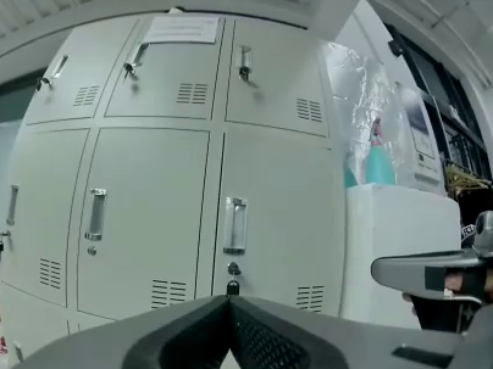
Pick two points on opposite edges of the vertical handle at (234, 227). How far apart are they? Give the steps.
Physical size ≈ 10.9 cm
Endpoints: (234, 255), (236, 198)
Size in the image = sqrt((236 - 234)^2 + (255 - 198)^2) = 57 px
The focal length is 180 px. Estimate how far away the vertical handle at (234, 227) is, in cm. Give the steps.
Distance = focal length * physical size / size in the image = 180 * 10.9 / 57 = 34.4 cm
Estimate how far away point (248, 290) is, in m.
0.333
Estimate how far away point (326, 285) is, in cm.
35.0
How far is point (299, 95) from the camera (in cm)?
41.1
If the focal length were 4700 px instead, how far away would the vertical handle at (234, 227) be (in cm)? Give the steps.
Distance = focal length * physical size / size in the image = 4700 * 10.9 / 57 = 898.8 cm
